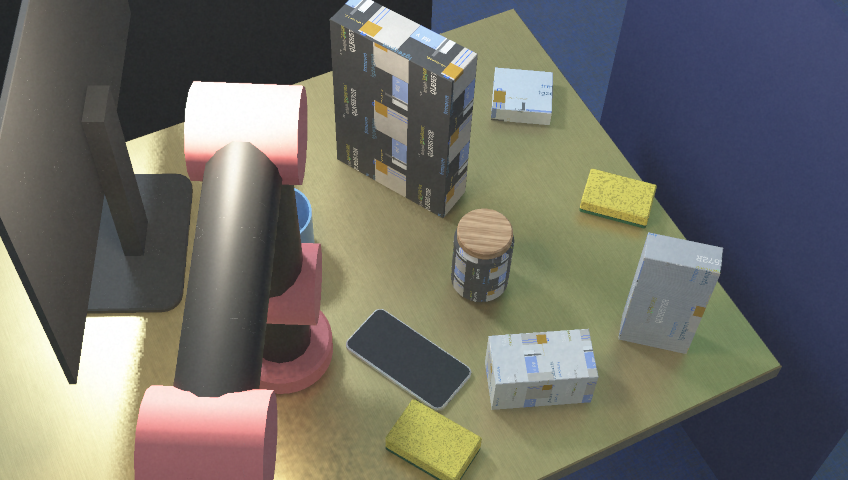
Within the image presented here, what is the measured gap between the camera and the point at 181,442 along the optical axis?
0.946 meters

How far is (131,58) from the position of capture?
6.449ft

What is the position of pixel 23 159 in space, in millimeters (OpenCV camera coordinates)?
(-377, -76, 1123)

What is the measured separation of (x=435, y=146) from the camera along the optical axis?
4.960ft

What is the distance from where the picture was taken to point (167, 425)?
950 millimetres

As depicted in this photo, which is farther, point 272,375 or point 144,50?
point 144,50

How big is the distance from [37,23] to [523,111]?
0.744 m

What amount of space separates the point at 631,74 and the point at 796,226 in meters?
0.444

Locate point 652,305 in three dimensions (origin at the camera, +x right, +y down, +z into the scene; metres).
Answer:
(0.277, 0.079, 1.442)

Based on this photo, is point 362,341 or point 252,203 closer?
point 252,203

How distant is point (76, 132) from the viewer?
1.325 m

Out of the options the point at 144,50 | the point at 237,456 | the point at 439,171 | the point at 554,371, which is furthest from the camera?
the point at 144,50

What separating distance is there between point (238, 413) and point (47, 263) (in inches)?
13.94

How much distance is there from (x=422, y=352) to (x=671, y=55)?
2.433ft

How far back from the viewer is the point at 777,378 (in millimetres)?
1998

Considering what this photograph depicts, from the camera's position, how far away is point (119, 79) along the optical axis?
1.554 metres

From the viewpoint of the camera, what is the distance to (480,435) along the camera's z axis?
1442 mm
